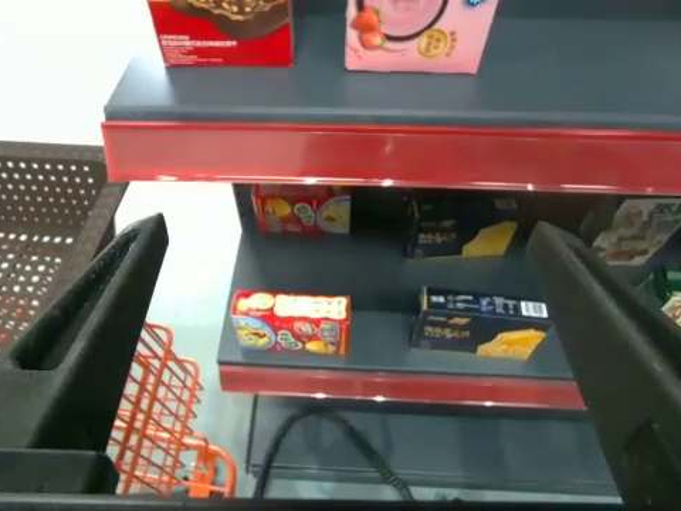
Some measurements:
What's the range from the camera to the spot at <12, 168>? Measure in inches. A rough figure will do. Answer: 15 in.
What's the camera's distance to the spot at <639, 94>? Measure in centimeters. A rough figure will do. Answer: 34 cm.
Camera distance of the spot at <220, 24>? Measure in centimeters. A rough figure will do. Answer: 32 cm.
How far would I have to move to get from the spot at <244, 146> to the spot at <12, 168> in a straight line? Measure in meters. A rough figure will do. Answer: 0.23 m.
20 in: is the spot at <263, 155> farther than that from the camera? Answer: No.
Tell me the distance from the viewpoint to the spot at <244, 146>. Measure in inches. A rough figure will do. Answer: 12 in.
